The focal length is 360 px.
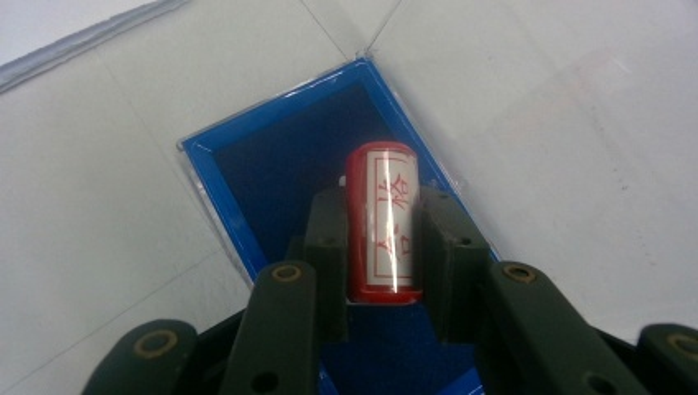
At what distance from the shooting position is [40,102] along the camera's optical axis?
0.487 ft

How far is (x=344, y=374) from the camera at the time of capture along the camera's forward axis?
123 mm

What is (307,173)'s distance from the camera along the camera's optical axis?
0.138 metres

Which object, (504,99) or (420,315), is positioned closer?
(420,315)

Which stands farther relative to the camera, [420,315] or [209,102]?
[209,102]

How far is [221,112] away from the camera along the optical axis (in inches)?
6.11

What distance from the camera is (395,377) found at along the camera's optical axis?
124 mm

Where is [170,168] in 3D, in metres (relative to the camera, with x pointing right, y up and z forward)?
(-0.074, 0.012, 0.148)

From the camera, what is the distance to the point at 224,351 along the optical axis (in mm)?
67

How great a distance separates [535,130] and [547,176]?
0.023 meters

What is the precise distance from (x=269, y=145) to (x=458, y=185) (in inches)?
3.26

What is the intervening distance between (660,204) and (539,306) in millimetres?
155

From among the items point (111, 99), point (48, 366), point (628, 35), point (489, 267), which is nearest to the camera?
point (489, 267)

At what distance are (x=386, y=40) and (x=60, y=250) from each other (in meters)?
0.165

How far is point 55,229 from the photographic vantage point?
0.454 ft

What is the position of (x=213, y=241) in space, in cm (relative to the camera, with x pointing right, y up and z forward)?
(-5.4, -1.8, 14.3)

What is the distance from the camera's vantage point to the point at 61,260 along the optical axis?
0.136 metres

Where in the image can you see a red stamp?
(382,223)
